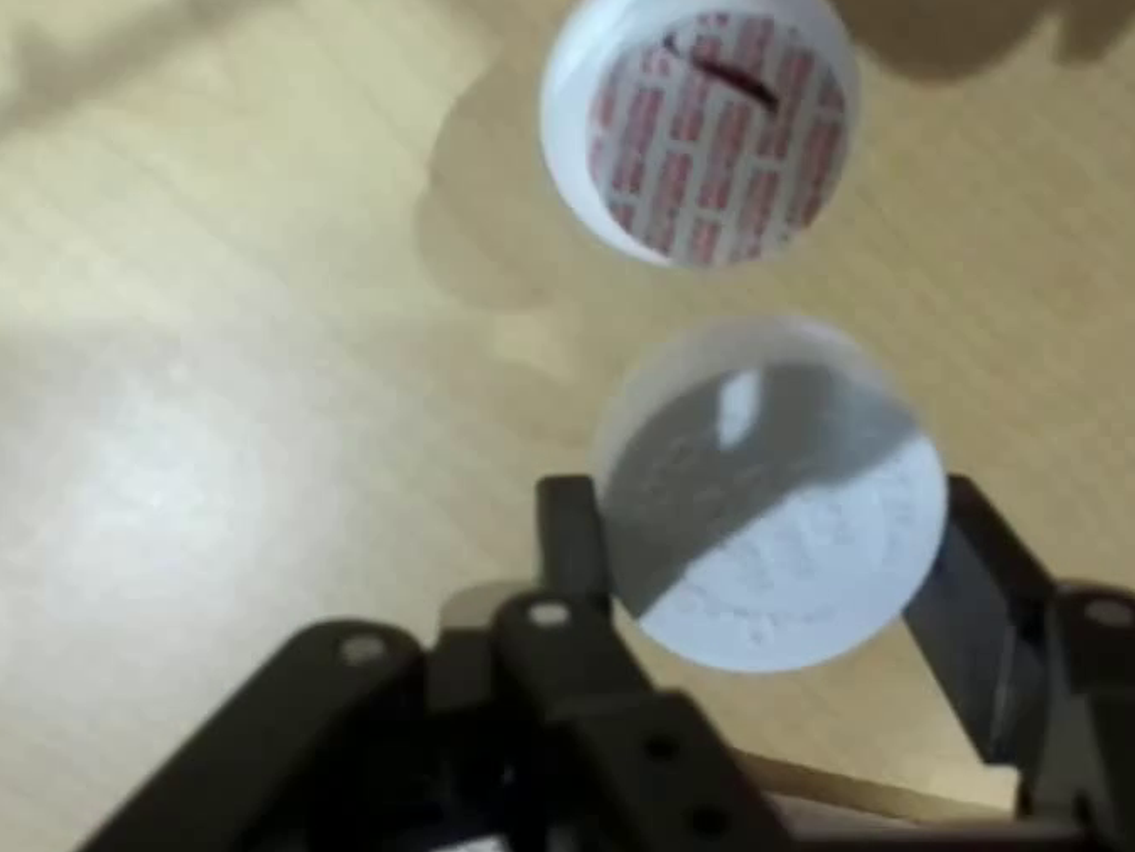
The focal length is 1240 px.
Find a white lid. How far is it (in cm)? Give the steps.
Position in the image: (768, 468)
Edges: (743, 319), (802, 665)
Span in pixels = √((802 - 743)² + (665 - 319)²) = 351 px
Physical span ≈ 4.5 cm
Depth = focal length · physical span / span in pixels = 1240 · 4.5 / 351 = 15.9 cm
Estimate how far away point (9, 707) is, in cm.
31.8
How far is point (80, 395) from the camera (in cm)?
28.3
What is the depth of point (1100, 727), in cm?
10.1
